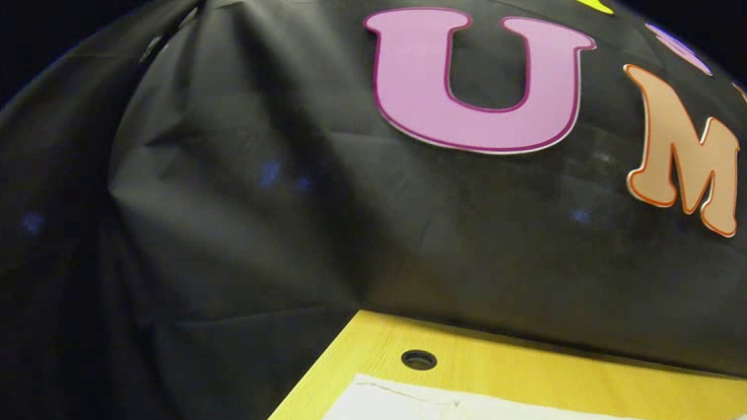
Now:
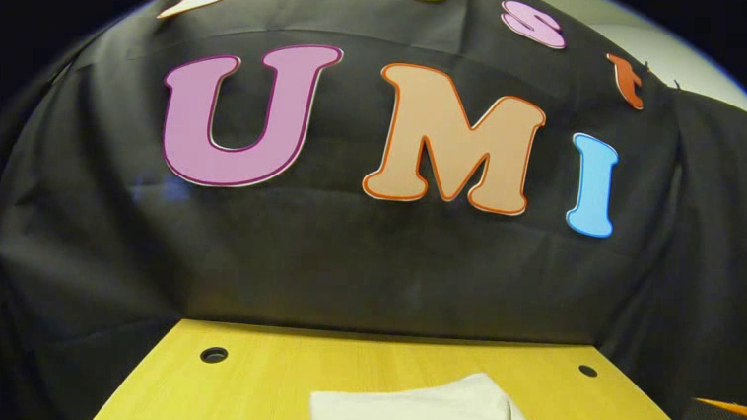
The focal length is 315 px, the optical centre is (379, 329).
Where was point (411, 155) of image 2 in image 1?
[664, 158]
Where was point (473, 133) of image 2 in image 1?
[701, 148]
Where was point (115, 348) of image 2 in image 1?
[269, 335]
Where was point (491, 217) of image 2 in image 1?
[712, 236]
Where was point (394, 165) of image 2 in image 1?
[653, 165]
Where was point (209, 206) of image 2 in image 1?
[440, 173]
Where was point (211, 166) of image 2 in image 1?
[451, 124]
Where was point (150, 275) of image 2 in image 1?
[340, 249]
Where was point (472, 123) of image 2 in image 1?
[699, 137]
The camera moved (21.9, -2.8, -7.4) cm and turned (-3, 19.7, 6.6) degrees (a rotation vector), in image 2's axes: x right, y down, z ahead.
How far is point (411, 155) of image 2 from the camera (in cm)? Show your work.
Same point in image 1: (664, 158)
Lens distortion: too large to triangulate
Depth by eye ≈ 42.9 cm
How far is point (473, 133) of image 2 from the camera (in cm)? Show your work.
Same point in image 1: (701, 148)
Lens distortion: too large to triangulate
Depth by eye ≈ 40.9 cm
